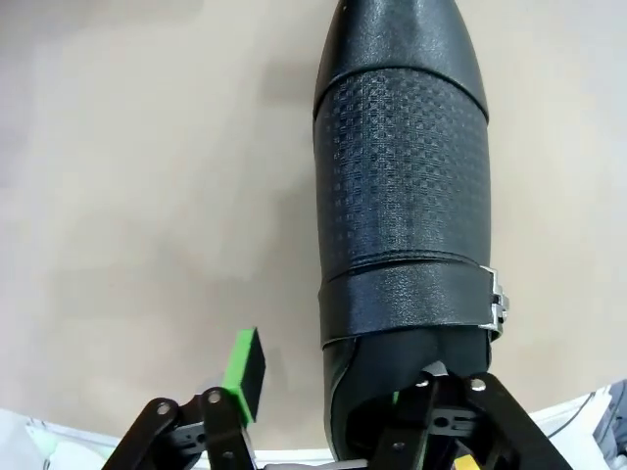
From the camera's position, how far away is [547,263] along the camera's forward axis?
20.5 centimetres

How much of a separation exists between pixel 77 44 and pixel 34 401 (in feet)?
0.990

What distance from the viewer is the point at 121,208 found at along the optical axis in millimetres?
181

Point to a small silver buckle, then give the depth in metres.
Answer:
[497,306], 0.123 metres

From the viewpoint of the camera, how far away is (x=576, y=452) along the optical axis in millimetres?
381

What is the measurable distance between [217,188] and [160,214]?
3.7 centimetres

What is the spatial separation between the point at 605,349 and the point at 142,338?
0.385 metres

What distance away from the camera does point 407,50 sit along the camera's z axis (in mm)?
124

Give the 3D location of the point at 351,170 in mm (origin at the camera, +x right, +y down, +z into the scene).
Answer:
(13, -26, 129)

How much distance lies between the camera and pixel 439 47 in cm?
12.5

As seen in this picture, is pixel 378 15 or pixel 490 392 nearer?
pixel 490 392

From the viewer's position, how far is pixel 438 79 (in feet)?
0.415

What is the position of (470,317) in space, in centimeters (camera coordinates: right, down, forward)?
(5.4, 2.7, 11.4)

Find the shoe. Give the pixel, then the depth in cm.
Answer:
(402, 226), 12.1 cm

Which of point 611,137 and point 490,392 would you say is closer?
point 490,392

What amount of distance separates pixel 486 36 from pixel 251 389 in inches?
8.07

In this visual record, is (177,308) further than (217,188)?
Yes

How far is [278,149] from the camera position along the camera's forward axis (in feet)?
0.576

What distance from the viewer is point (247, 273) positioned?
0.646 feet
